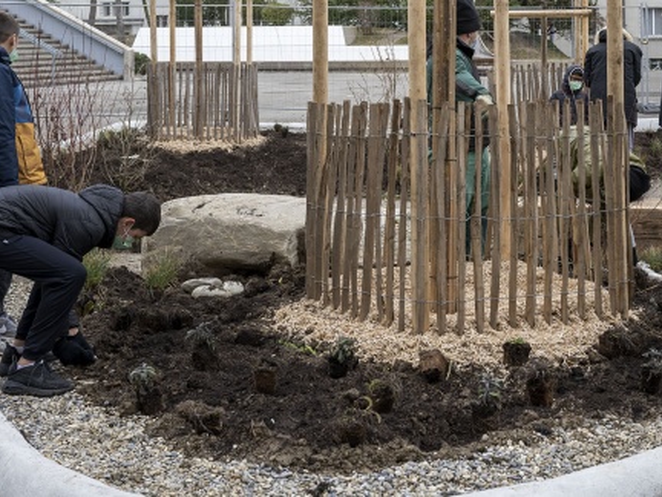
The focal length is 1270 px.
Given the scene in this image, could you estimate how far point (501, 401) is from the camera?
17.7 feet

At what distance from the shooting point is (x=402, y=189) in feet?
20.4

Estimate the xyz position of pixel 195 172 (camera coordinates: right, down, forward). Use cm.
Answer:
(-139, -78, 1312)

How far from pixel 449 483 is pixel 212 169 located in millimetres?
9008

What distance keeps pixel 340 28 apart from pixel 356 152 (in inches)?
899

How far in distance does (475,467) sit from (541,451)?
320mm

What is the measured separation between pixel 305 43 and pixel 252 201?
21.2 metres

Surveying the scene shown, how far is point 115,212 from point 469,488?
2196 millimetres

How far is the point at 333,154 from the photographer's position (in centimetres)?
649

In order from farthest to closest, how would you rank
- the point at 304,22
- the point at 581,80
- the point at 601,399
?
1. the point at 304,22
2. the point at 581,80
3. the point at 601,399

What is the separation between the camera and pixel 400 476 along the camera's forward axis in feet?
15.6

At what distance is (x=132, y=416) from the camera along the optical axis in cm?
557

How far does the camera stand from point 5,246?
5842 millimetres

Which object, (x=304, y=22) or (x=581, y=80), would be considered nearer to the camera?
(x=581, y=80)

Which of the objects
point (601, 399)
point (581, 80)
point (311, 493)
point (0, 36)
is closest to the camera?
point (311, 493)

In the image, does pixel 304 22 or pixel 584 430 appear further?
pixel 304 22

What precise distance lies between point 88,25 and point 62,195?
2819 cm

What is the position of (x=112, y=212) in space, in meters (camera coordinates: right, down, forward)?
(-1.00, -0.16, 5.88)

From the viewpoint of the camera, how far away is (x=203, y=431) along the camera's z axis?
525 cm

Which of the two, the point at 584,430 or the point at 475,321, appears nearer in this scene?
the point at 584,430

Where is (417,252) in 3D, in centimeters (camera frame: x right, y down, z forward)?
(42, 2, 615)

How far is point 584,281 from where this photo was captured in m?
6.46

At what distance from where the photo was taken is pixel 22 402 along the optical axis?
19.2ft
